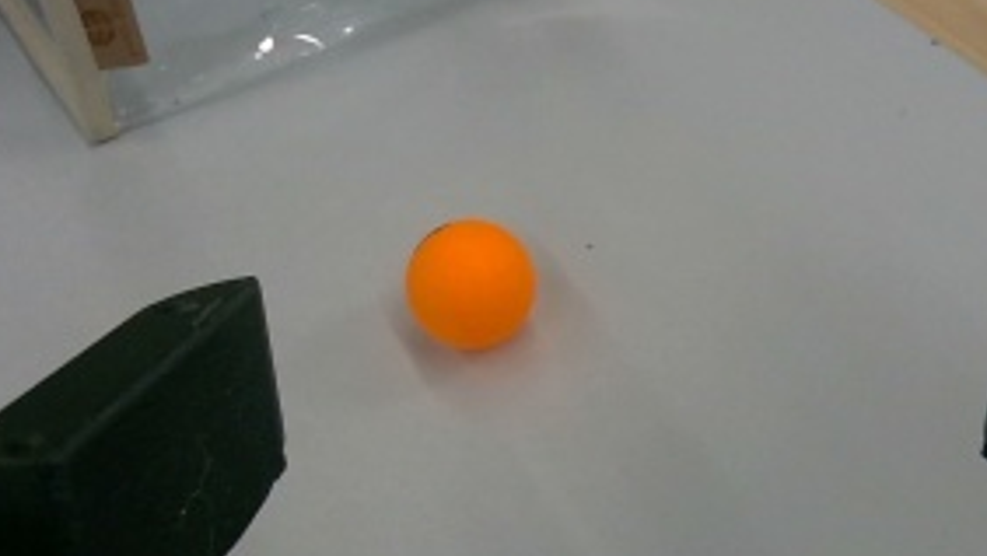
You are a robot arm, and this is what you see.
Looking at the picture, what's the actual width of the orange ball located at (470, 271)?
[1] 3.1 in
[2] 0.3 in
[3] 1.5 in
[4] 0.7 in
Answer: 3
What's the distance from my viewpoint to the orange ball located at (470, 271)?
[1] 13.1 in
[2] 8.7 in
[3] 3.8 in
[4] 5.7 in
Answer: 2
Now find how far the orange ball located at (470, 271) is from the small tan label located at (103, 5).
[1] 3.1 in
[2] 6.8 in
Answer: 2
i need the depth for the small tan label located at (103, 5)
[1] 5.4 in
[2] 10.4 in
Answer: 2
